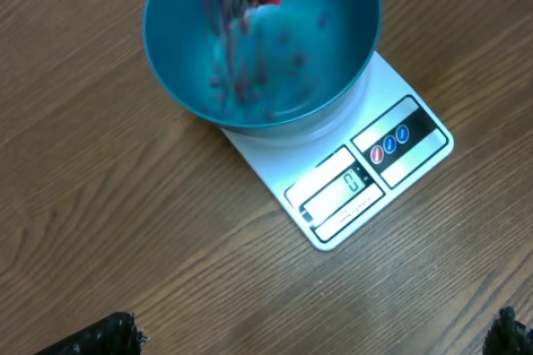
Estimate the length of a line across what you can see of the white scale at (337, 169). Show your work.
Physical size ≈ 15.0 cm
Edge pixels: (273, 193), (408, 85)
Size in the image = sqrt((408 - 273)^2 + (193 - 85)^2) = 173 px
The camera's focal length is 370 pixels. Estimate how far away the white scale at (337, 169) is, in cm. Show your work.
Depth = focal length * physical size / size in the image = 370 * 15.0 / 173 = 32.1 cm
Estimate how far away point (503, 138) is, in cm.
32.8
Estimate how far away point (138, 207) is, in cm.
33.5
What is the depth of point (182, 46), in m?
0.288
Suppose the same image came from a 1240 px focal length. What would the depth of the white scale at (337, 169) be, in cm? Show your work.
Depth = focal length * physical size / size in the image = 1240 * 15.0 / 173 = 107.5 cm
